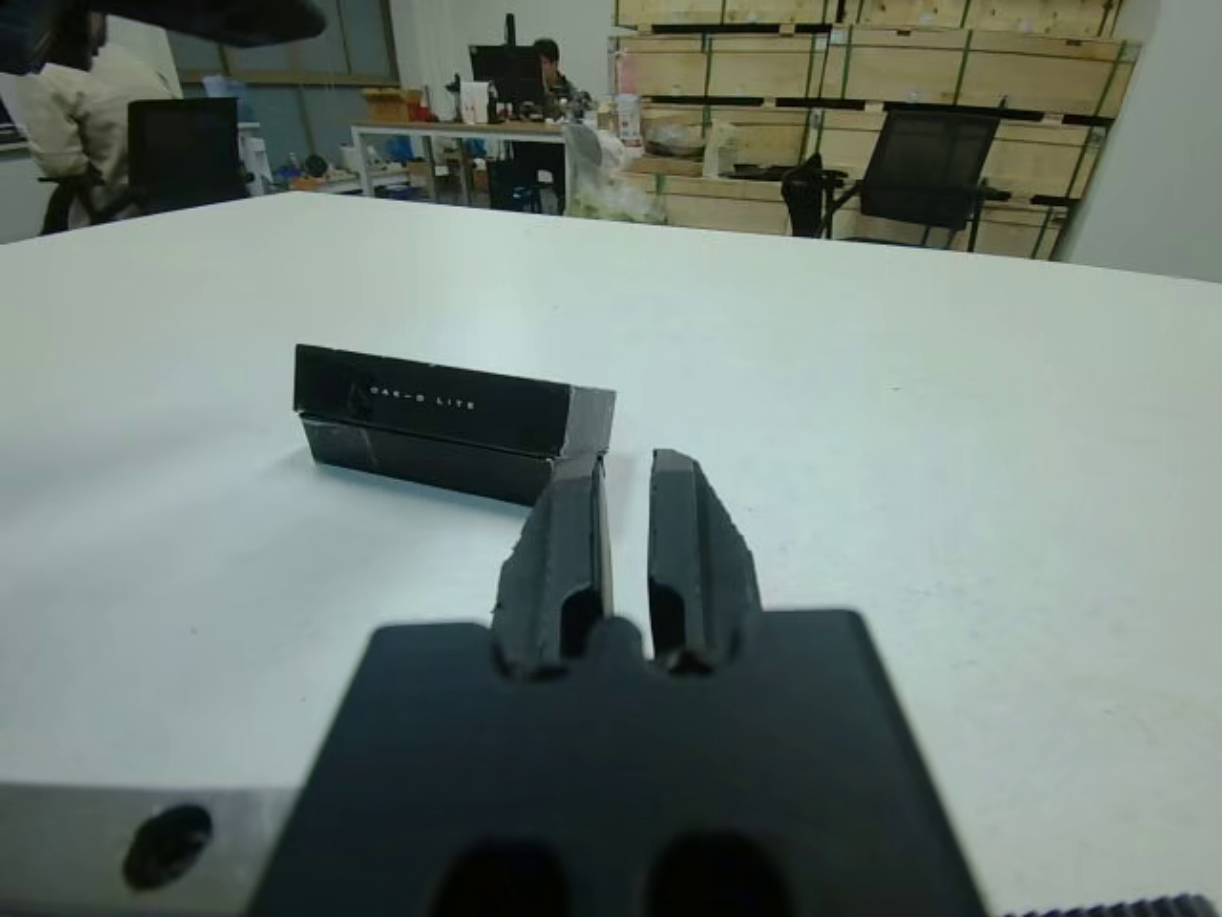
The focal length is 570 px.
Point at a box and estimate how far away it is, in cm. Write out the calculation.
Position in the image: (468, 430)
Edges: (439, 485), (456, 370)
Span in the image = √((456 - 439)² + (485 - 370)²) = 116 px
Physical span ≈ 4.6 cm
Distance from the camera = focal length × physical span / span in the image = 570 × 4.6 / 116 = 22.6 cm
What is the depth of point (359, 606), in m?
0.17
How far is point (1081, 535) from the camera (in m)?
0.22
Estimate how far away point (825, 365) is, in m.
0.34
